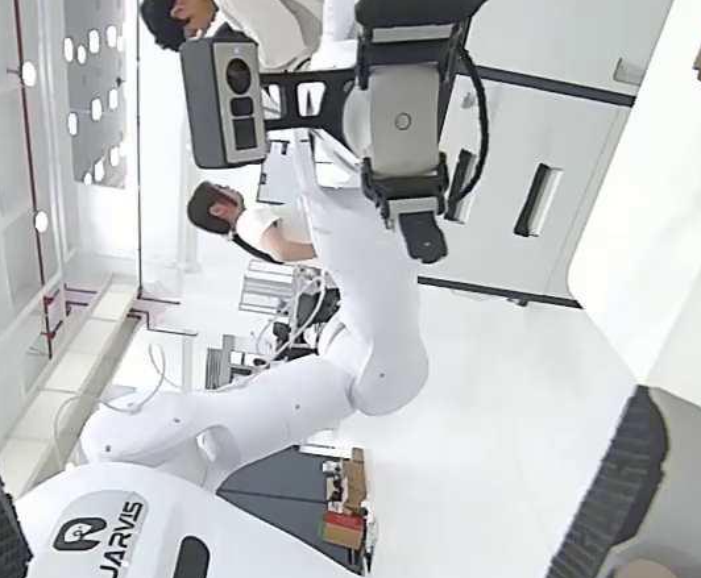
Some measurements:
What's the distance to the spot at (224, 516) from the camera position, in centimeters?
45.5

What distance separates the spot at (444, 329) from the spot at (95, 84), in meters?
4.254

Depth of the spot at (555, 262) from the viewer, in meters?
1.165

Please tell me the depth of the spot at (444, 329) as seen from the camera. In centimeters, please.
440.4

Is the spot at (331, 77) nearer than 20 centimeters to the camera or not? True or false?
False.

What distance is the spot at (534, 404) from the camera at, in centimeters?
291.7

